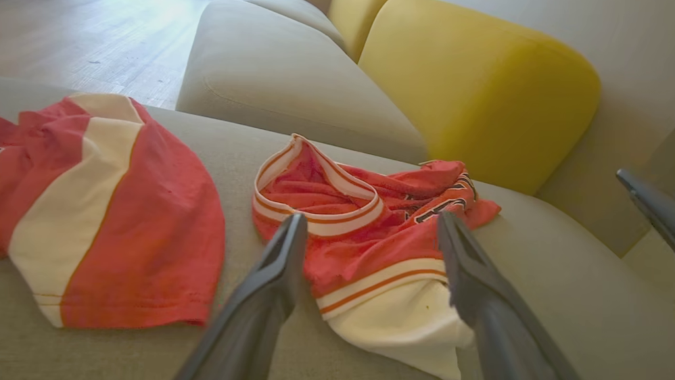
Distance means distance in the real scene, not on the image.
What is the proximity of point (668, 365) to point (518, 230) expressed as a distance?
24.2 centimetres

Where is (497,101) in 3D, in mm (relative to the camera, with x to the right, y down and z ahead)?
(368, -204, 731)

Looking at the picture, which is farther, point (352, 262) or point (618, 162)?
point (618, 162)

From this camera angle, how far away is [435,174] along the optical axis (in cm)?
37.9

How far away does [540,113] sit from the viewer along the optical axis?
0.733 meters

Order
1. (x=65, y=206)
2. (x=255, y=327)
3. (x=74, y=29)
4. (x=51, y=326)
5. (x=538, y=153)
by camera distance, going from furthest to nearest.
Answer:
(x=74, y=29), (x=538, y=153), (x=65, y=206), (x=51, y=326), (x=255, y=327)

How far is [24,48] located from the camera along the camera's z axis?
3.918 ft

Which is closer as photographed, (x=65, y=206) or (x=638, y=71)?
(x=65, y=206)

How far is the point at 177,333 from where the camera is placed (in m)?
0.206

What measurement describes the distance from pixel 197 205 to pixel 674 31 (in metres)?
1.001

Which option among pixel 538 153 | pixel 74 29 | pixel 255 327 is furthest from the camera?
pixel 74 29

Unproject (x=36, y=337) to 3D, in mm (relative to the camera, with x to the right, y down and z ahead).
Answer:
(-160, 78, 182)

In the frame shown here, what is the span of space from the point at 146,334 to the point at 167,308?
1.8 cm

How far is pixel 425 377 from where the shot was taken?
0.774ft

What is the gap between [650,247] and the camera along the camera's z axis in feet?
2.601

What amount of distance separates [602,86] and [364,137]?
24.75 inches

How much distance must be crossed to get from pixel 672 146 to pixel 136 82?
162.9cm

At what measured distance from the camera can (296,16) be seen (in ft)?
5.703

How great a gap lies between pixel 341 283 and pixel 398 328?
5.2 cm

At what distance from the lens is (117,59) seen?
1.376 m

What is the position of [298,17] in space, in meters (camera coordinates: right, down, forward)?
(-0.197, -0.889, 1.735)

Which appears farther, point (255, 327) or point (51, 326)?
point (51, 326)

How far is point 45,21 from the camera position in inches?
56.32
